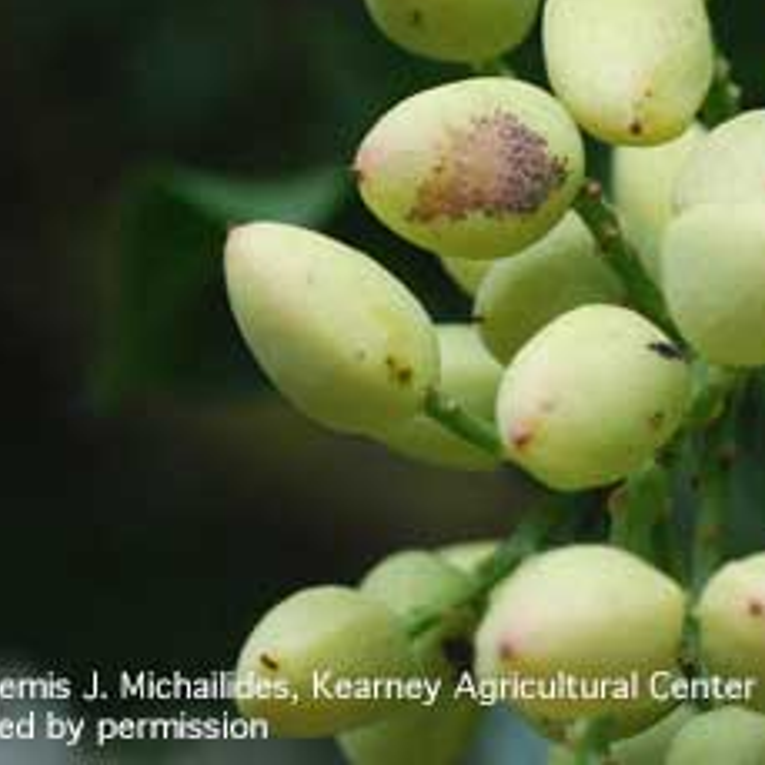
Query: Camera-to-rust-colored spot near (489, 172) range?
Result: Roughly 14.4 in.
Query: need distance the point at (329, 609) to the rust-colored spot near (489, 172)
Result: Roughly 1.8 in.
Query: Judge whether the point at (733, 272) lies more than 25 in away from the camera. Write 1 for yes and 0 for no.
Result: 0
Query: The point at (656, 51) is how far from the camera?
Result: Roughly 14.7 in.
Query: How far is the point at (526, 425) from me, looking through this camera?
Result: Roughly 14.0 in.
